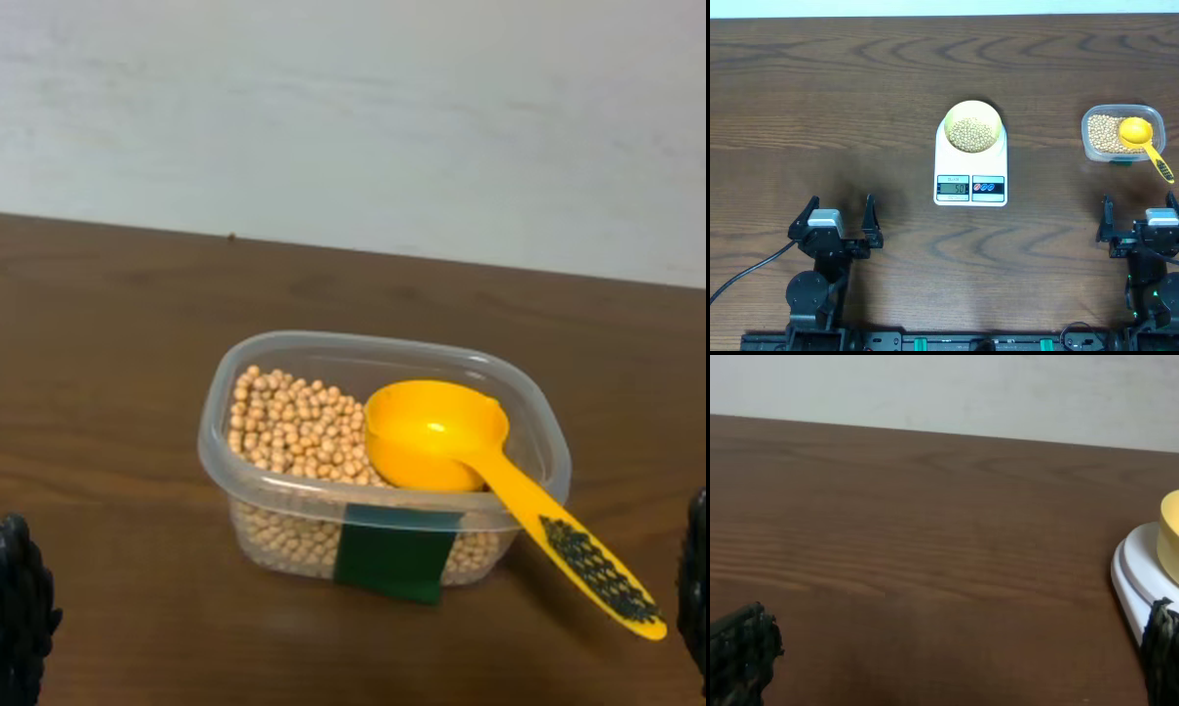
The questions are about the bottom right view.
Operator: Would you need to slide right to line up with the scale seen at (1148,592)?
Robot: yes
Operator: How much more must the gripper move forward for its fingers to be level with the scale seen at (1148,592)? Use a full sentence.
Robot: Looking down the gripper's axis, the fingertips are behind the scale seen at (1148,592) by 0.16 meters.
